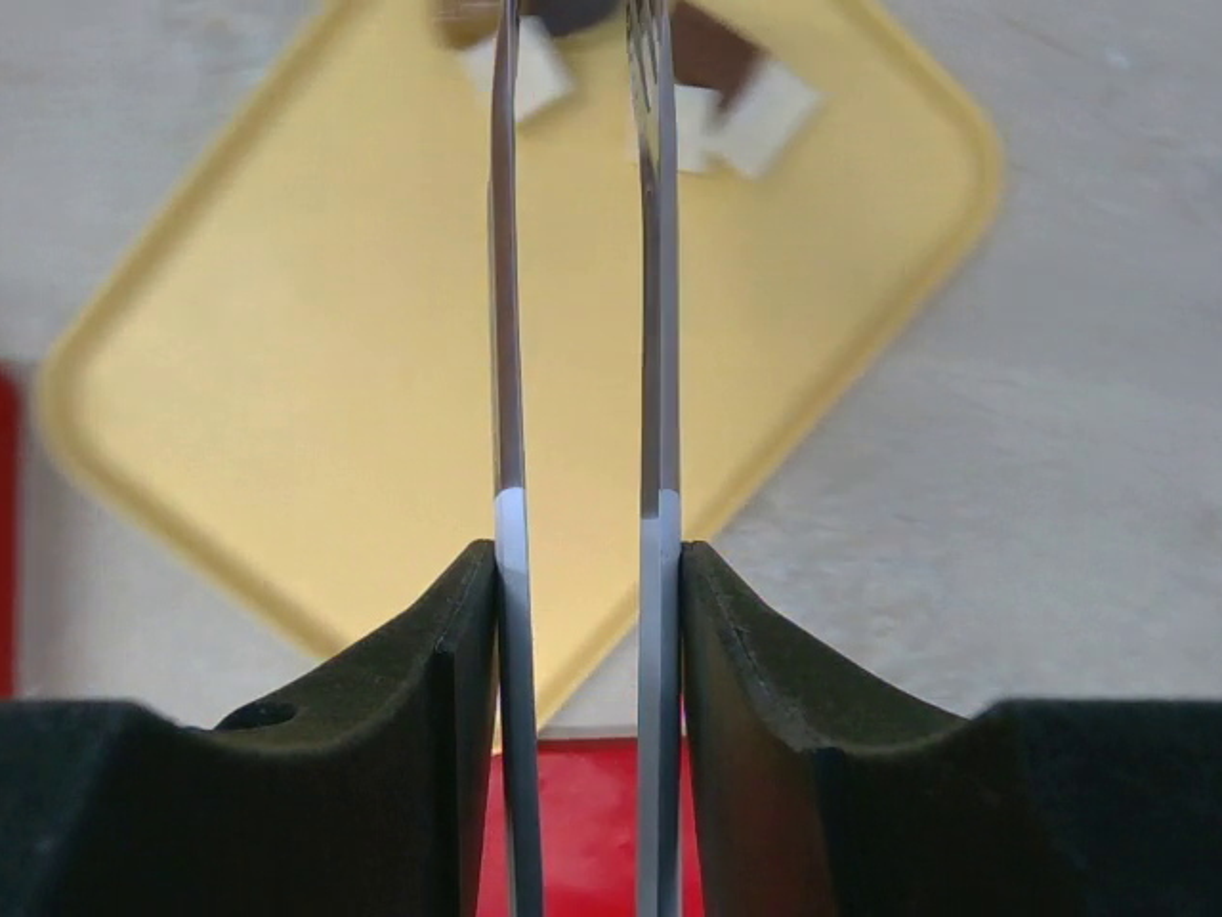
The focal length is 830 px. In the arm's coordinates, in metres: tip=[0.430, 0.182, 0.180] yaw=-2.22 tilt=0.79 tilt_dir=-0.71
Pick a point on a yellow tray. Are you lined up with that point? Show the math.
Yellow tray: at (266, 373)
Spot straight below the gripper: (567, 468)
Offset right in the image ~ -0.109 m
Offset up in the image ~ 0.035 m
Image right, in the arm's axes = (cos(yaw), sin(yaw)) = (cos(-2.22), sin(-2.22)) = (-0.605, -0.797)
Image up, in the arm's axes = (-sin(yaw), cos(yaw)) = (0.797, -0.605)
Move = offset right * image right + offset up * image up = -0.109 * (-0.605, -0.797) + 0.035 * (0.797, -0.605) = (0.094, 0.066) m
New position = tip + move = (0.430, 0.182) + (0.094, 0.066) = (0.524, 0.248) m
Distance to move = sqrt(0.094**2 + 0.066**2) = 0.115 m
Lined up (within 0.02 m)? 0.115 >= 0.02, so no
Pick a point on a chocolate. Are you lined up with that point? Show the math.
Chocolate: at (716, 56)
Spot straight below the gripper: (567, 468)
Offset right in the image ~ 0.049 m
Offset up in the image ~ 0.140 m
Image right, in the arm's axes = (cos(yaw), sin(yaw)) = (cos(-2.22), sin(-2.22)) = (-0.605, -0.797)
Image up, in the arm's axes = (-sin(yaw), cos(yaw)) = (0.797, -0.605)
Move = offset right * image right + offset up * image up = 0.049 * (-0.605, -0.797) + 0.140 * (0.797, -0.605) = (0.082, -0.124) m
New position = tip + move = (0.430, 0.182) + (0.082, -0.124) = (0.512, 0.058) m
Distance to move = sqrt(0.082**2 + (-0.124)**2) = 0.149 m
Lined up (within 0.02 m)? 0.149 >= 0.02, so no
